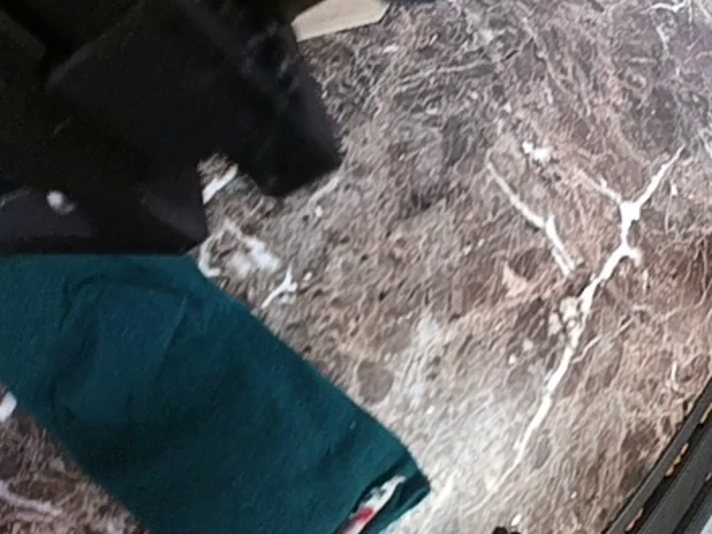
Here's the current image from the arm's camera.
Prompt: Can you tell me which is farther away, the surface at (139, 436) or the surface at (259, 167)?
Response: The surface at (139, 436)

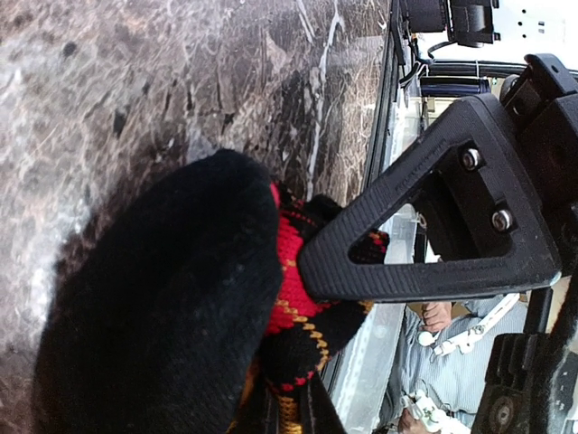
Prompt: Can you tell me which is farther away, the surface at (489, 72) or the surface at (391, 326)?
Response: The surface at (489, 72)

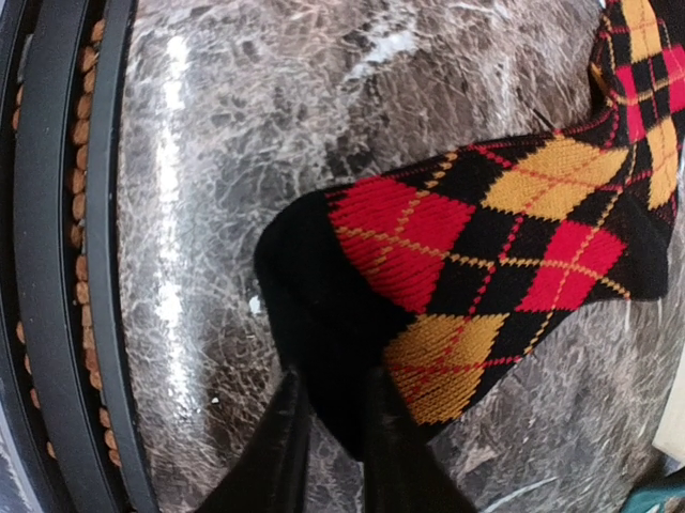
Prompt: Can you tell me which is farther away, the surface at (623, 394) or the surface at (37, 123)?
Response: The surface at (623, 394)

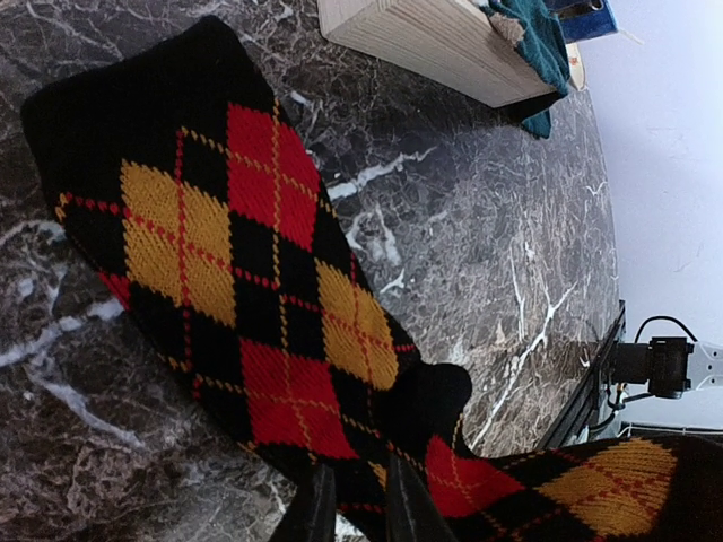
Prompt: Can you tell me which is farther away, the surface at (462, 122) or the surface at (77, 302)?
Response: The surface at (462, 122)

